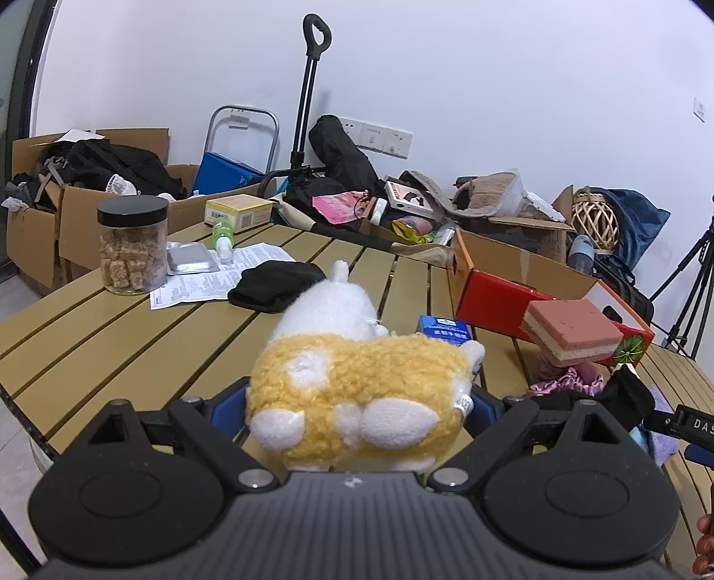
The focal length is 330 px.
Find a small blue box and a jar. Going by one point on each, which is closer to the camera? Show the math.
Small blue box: at (452, 331), depth ≈ 32.3 cm
Jar: at (132, 222), depth ≈ 26.9 cm
Depths: 26.9 < 32.3
Answer: jar
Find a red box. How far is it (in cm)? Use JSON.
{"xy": [494, 279], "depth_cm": 37.0}
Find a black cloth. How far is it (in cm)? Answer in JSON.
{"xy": [268, 287], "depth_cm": 34.3}
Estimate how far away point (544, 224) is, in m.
0.623
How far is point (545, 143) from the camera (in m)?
0.898
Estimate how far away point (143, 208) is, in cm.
28.2
